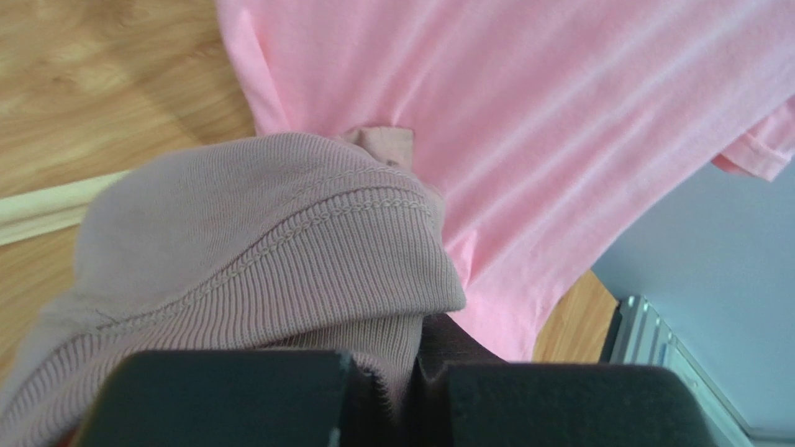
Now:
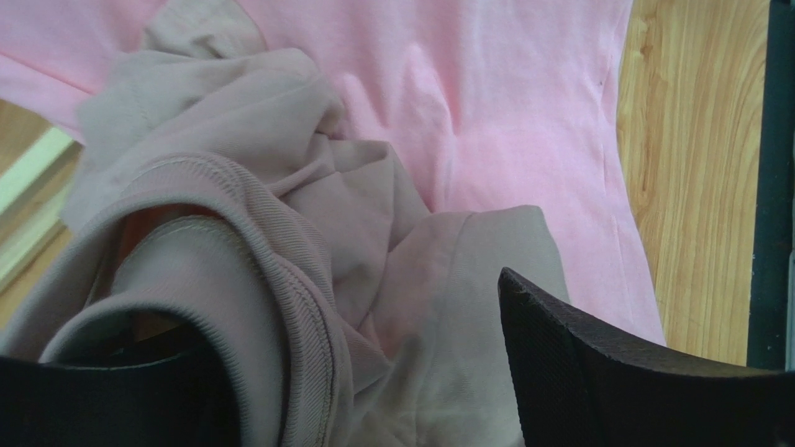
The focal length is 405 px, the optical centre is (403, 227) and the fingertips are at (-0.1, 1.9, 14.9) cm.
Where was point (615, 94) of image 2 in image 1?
[546, 318]
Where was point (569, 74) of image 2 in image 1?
[532, 293]
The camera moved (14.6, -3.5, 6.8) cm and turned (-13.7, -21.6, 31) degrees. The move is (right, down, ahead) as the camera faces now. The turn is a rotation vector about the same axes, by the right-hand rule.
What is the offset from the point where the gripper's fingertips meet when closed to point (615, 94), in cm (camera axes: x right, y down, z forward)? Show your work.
Same point in image 1: (546, 318)
Lens distortion: small
With the camera's turn undone = (546, 318) rotated by (13.7, 21.6, -31) degrees = (756, 77)
Parallax in x = 756 - 615 = 141 px
Pixels from centre = 756 - 403 = 353 px
Depth = (focal length × move right - pixels from centre × move ahead) / parallax = (405 × 14.6 - 353 × 6.8) / 141 = (5913 - 2400.4) / 141 = 3512.6 / 141 = 24.9 cm
Right of the camera ≈ 13.2 cm
Down from the camera ≈ -8.3 cm
From the fingertips = (right, down, depth) - fingertips = (13.2, -8.3, 24.9) - (-0.1, 1.9, 14.9) = (13.3, -10.2, 10.0) cm
Between the fingers? no
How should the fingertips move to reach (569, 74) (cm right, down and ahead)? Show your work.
Same point in image 1: (532, 293)
Lens distortion: small
With the camera's turn undone = (532, 293) rotated by (13.7, 21.6, -31) degrees = (722, 60)
Parallax in x = 722 - 569 = 153 px
Pixels from centre = 722 - 403 = 319 px
Depth = (focal length × move right - pixels from centre × move ahead) / parallax = (405 × 14.6 - 319 × 6.8) / 153 = (5913 - 2169.2) / 153 = 3743.8 / 153 = 24.5 cm
Right of the camera = (x - centre x) × depth / focal length = (569 - 403) × 24.5 / 405 = 10.0 cm
Down from the camera = (y - centre y) × depth / focal length = (74 - 227) × 24.5 / 405 = -9.3 cm
From the fingertips = (right, down, depth) - fingertips = (10.0, -9.3, 24.5) - (-0.1, 1.9, 14.9) = (10.1, -11.2, 9.6) cm
Between the fingers? no
